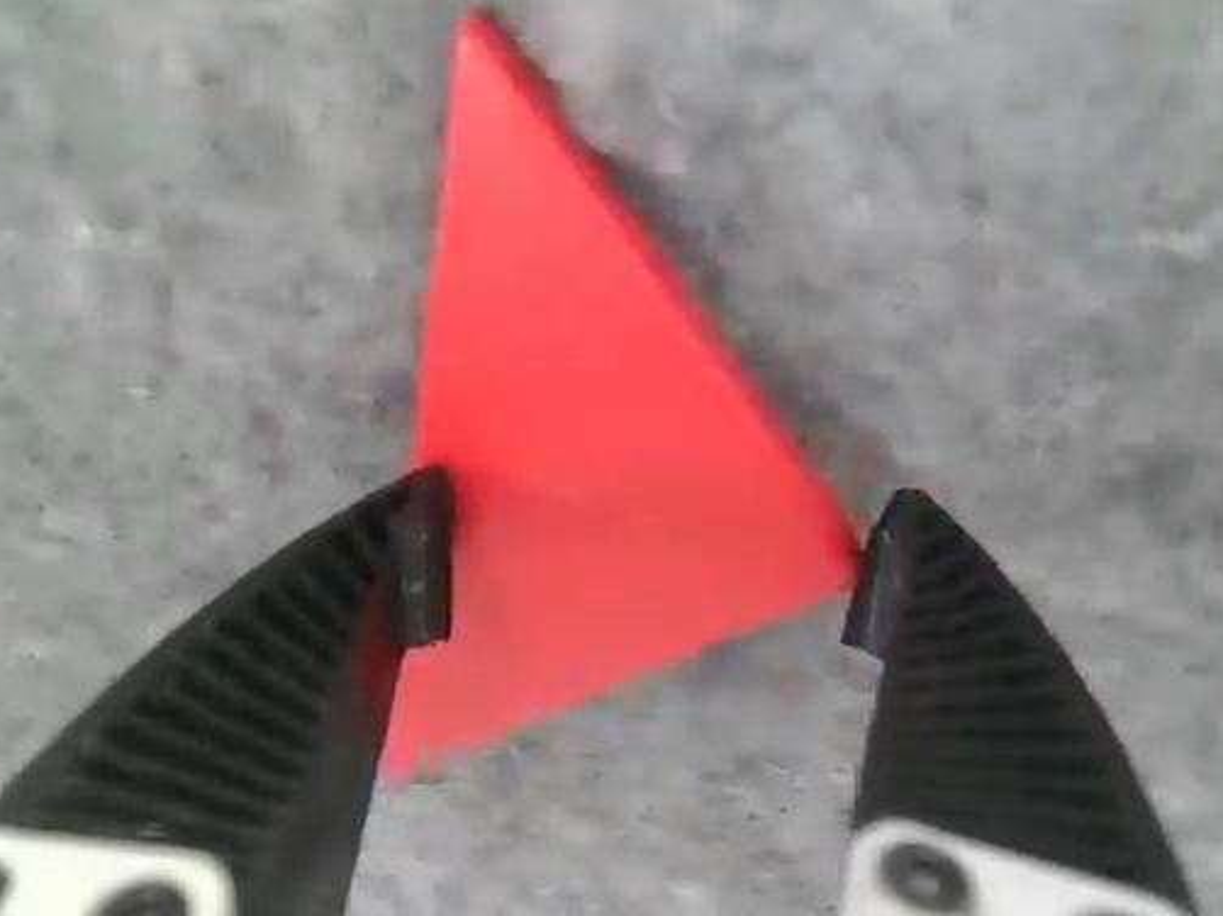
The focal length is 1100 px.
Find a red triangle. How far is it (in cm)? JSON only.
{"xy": [644, 515], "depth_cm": 11.8}
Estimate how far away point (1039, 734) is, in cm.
8.8
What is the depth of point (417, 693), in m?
0.14
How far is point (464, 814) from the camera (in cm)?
15.7
